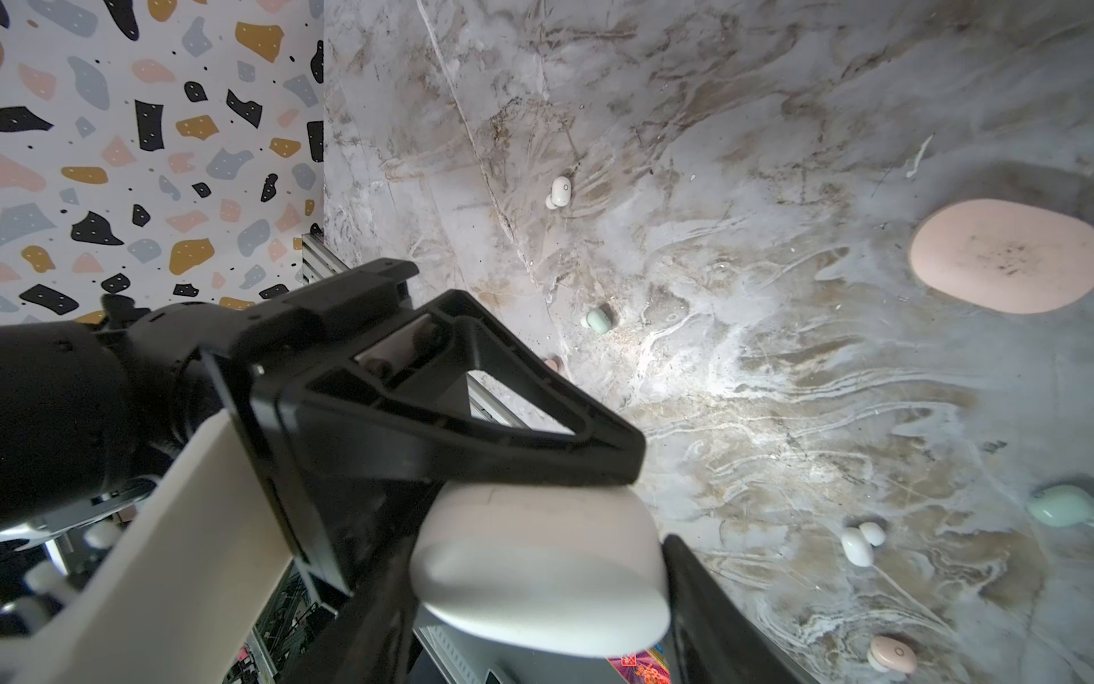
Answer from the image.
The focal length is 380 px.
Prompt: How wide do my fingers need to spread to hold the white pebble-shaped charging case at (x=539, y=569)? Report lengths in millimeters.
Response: Somewhere near 35 millimeters.

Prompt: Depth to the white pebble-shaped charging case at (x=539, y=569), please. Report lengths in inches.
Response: Looks like 3.1 inches.

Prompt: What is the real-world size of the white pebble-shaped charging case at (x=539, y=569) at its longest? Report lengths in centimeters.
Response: I'd put the white pebble-shaped charging case at (x=539, y=569) at 5.6 centimeters.

